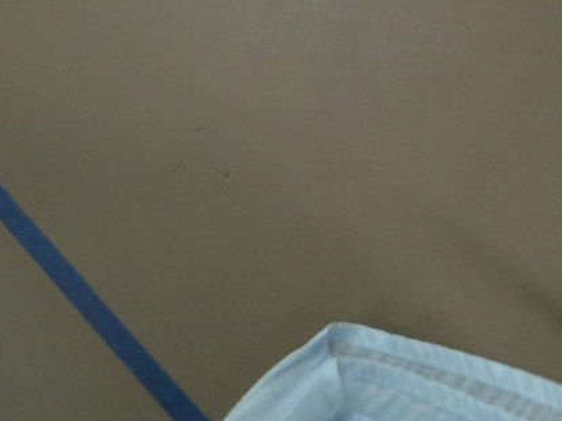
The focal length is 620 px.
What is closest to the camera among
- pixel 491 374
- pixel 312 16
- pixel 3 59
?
pixel 491 374

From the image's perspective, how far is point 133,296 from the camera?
0.238 metres

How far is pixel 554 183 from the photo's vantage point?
21.1 cm

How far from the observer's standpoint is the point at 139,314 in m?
0.238

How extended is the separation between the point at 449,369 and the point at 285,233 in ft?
0.238

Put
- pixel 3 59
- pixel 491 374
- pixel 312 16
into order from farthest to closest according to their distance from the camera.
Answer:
1. pixel 3 59
2. pixel 312 16
3. pixel 491 374

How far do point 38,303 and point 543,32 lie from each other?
0.214 metres

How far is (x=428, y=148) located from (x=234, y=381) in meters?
0.109

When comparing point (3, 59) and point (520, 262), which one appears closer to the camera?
point (520, 262)

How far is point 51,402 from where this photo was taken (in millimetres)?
242

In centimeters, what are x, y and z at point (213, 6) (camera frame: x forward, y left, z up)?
(24.1, 2.7, 8.1)

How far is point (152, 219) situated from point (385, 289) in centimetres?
9.1

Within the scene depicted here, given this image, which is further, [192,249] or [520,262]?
[192,249]

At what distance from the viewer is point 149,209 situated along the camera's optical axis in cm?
23.9

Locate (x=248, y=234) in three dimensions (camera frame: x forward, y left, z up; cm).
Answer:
(23.2, 1.2, -0.9)

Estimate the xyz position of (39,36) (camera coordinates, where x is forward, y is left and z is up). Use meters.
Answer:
(0.257, 0.102, 0.073)

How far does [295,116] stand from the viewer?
231mm

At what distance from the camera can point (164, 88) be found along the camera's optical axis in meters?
0.243

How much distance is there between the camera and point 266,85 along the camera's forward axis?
23.5cm

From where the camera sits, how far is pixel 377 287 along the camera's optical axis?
0.725ft

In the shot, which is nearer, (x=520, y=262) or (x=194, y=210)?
(x=520, y=262)

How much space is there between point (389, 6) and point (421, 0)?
0.038ft

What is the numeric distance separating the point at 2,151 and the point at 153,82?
0.237 ft
